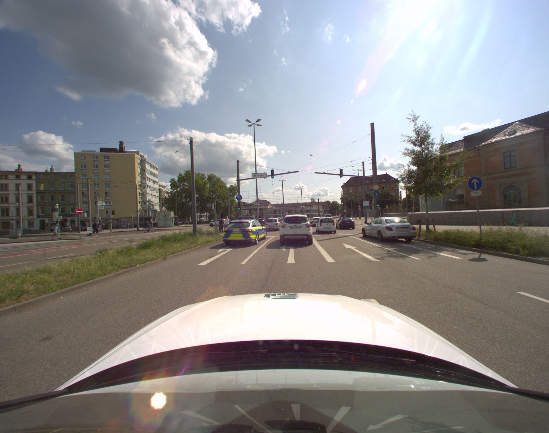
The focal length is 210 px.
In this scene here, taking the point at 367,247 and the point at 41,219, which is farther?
the point at 41,219

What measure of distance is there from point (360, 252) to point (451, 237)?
5.45 m

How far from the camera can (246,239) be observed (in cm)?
1057

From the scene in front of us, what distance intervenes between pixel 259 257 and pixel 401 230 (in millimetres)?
7954

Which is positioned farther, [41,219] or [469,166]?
[41,219]

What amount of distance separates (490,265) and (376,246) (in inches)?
177

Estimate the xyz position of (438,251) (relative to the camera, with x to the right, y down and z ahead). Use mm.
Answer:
(6492, 1469, 8319)

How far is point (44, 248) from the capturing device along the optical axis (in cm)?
1479

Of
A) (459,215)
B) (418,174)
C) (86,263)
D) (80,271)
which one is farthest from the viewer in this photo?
(459,215)

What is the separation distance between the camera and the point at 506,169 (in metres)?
28.9

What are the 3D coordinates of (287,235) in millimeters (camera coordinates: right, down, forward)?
(471, 1053, 10682)

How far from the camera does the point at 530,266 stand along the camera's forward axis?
579 cm

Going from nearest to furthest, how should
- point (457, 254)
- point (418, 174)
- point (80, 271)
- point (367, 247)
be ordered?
point (80, 271) < point (457, 254) < point (367, 247) < point (418, 174)

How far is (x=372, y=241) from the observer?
12162 millimetres

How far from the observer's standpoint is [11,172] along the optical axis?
56.4 metres

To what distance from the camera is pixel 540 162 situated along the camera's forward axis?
1029 inches

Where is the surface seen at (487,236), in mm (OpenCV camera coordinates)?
(8402, 845, 8252)

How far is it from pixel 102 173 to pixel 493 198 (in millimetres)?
90178

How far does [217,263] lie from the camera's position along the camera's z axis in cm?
682

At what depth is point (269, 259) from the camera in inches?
300

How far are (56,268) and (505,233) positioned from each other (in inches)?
635

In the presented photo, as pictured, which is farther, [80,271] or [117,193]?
[117,193]

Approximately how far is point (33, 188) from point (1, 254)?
70.1m
